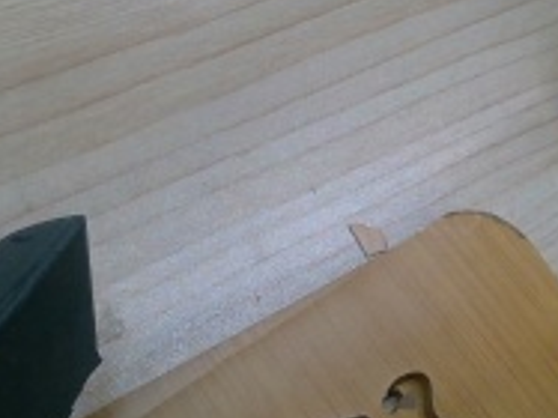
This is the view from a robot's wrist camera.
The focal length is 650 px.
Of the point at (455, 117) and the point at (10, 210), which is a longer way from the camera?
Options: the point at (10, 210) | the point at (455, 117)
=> the point at (455, 117)
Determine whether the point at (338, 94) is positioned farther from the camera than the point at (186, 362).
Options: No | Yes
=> Yes
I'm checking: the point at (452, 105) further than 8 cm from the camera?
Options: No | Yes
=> Yes
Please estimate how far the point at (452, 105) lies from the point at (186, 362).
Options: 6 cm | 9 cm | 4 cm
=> 9 cm
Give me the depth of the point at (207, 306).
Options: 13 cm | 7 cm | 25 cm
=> 13 cm
